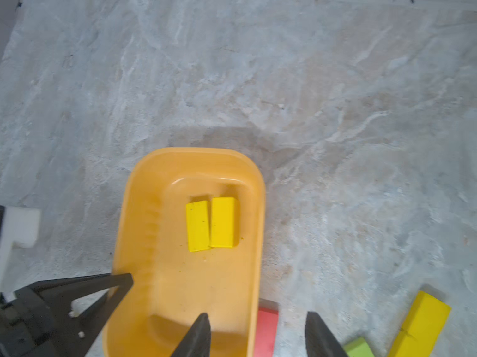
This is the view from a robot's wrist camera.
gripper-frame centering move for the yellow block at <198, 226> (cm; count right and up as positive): [-8.4, -7.2]
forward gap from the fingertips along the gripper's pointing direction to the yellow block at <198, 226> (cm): 17.5
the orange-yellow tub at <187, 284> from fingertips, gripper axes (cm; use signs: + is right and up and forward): [-9.9, -14.0, 14.6]
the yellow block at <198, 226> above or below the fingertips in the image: above
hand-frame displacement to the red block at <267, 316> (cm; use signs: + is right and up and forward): [0.9, -15.3, 11.2]
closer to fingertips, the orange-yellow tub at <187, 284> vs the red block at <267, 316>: red block
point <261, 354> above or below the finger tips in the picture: below
